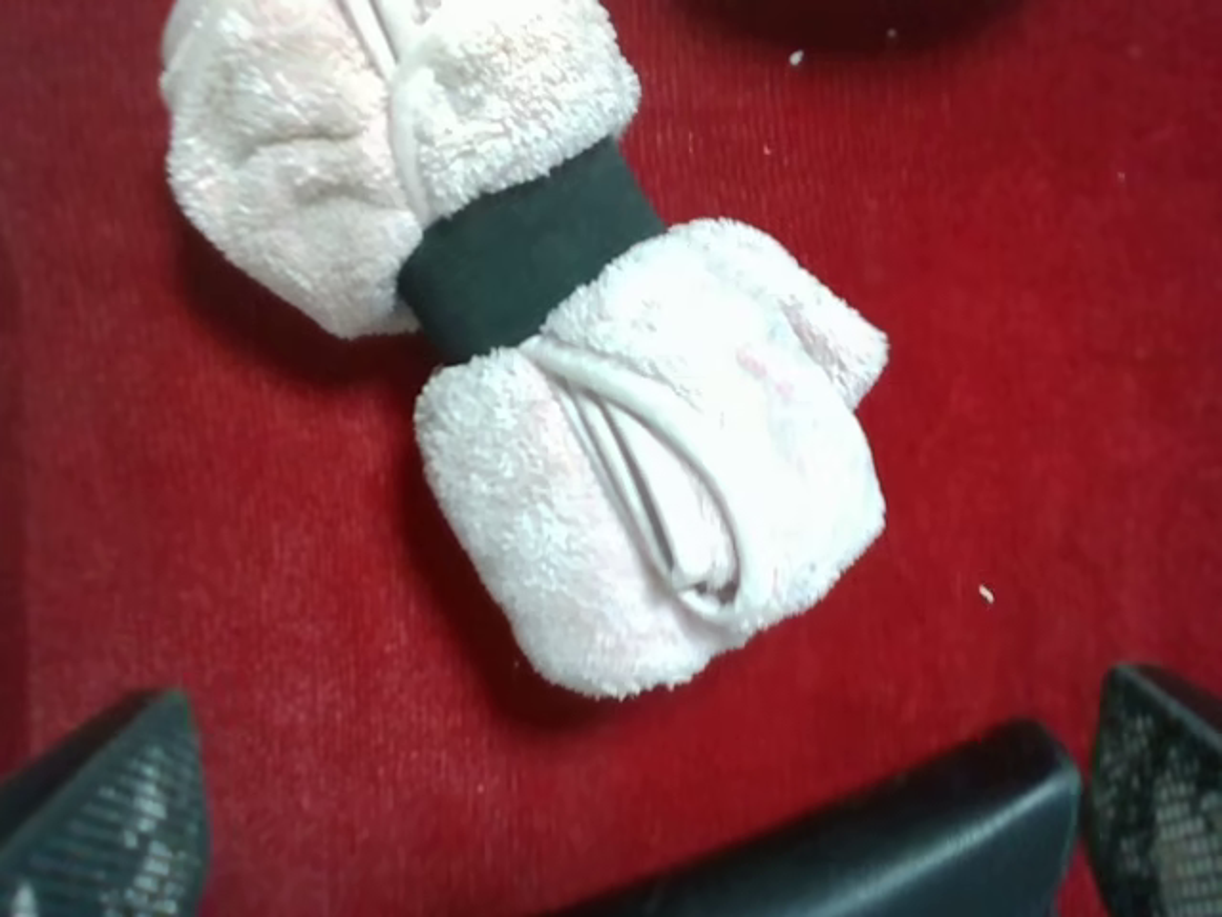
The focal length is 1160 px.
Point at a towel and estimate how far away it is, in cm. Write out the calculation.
Pixel: (337, 125)
Opposite edges: (168, 169), (550, 169)
Apparent size = 550 − 168 = 382 px
Physical size ≈ 8.3 cm
Depth = focal length × physical size ÷ apparent size = 1160 × 8.3 ÷ 382 = 25.2 cm
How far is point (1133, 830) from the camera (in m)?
0.107
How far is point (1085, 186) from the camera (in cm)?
33.2
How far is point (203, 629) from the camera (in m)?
0.297
